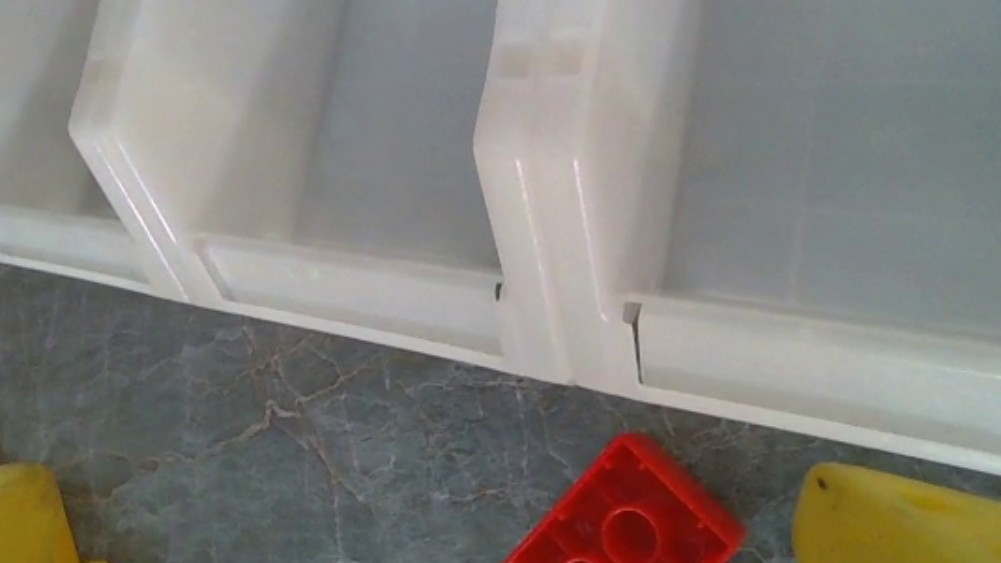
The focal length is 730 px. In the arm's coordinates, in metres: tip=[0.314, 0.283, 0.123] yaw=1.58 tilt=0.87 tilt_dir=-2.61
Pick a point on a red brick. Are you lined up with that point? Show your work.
Red brick: at (616, 550)
Where the gripper would land if it went straight down: (618, 470)
Gap right in the picture ~ -0.002 m
Gap up in the picture ~ -0.016 m
Picture right, in the arm's axes = (cos(yaw), sin(yaw)) = (cos(1.58), sin(1.58)) = (-0.009, 1.000)
Picture up, in the arm's axes = (-sin(yaw), cos(yaw)) = (-1.000, -0.009)
Move = gap right * picture right + gap up * picture up = -0.002 * (-0.009, 1.000) + (-0.016) * (-1.000, -0.009) = (0.016, -0.002) m
Goal = tip + move = (0.314, 0.283) + (0.016, -0.002) = (0.330, 0.281) m
Length of the move = sqrt(0.016**2 + (-0.002)**2) = 0.016 m
Lined up (within 0.02 m)? 0.016 < 0.02, so yes
